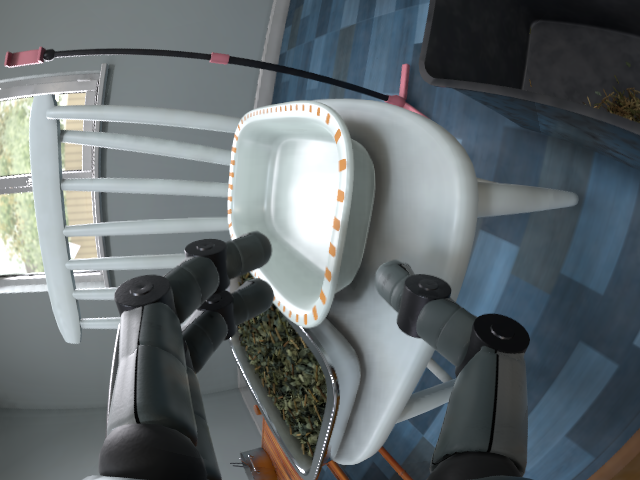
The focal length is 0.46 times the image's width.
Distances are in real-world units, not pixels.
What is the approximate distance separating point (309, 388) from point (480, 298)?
0.49m

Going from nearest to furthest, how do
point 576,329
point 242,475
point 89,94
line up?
point 576,329 < point 89,94 < point 242,475

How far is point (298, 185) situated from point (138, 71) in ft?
4.77

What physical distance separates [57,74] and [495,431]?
189.1 centimetres

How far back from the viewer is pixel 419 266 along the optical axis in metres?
0.19

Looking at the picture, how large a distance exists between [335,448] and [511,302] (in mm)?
479

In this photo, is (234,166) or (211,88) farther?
(211,88)

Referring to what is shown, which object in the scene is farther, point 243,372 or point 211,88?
point 211,88

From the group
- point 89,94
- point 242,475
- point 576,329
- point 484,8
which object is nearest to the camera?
point 484,8

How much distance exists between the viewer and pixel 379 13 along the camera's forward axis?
776 mm

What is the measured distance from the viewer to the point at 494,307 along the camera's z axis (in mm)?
561

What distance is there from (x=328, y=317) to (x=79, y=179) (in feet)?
1.57

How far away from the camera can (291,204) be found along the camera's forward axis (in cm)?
34.6

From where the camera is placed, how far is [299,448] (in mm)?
314

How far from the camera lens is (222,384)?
2.18m

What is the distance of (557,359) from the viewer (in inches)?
16.53

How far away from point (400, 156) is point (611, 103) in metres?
0.51

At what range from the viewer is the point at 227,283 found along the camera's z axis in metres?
0.11

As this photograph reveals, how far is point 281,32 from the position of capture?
1.40m

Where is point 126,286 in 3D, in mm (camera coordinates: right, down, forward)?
(-56, 13, 71)

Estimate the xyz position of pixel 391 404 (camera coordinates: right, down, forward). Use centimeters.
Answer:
(6.1, 14.0, 21.8)

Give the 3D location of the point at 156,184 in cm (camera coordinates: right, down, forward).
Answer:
(-27.6, -9.4, 43.6)

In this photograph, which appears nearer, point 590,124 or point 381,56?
point 590,124
